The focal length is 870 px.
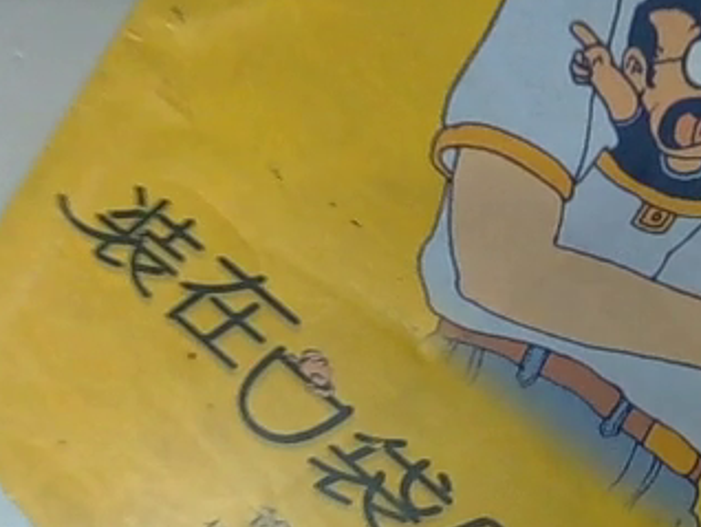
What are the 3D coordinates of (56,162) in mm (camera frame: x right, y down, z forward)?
(-43, -15, 124)

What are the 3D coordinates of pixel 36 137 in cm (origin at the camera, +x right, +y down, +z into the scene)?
(-4.9, -2.0, 13.3)

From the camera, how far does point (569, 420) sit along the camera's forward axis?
10.5 cm

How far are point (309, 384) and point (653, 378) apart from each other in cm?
4.4

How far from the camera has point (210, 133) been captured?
112 mm

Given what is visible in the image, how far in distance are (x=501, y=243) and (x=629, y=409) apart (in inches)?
0.98

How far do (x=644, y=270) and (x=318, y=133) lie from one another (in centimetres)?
4.2

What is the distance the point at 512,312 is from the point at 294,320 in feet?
0.094

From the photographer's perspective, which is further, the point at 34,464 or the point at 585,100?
the point at 34,464

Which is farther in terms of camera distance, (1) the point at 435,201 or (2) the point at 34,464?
(2) the point at 34,464

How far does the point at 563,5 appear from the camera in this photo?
9.3cm

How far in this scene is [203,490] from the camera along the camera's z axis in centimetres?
13.0

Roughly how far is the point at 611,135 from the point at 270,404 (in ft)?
0.189

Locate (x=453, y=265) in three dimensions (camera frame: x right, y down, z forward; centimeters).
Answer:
(1.2, 0.0, 10.6)

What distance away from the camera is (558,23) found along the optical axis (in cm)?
9.4

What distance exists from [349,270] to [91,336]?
1.78 inches

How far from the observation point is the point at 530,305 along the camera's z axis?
0.104m

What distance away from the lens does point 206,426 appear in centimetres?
12.6

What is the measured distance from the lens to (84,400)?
0.134 meters

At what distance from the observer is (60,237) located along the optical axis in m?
0.127
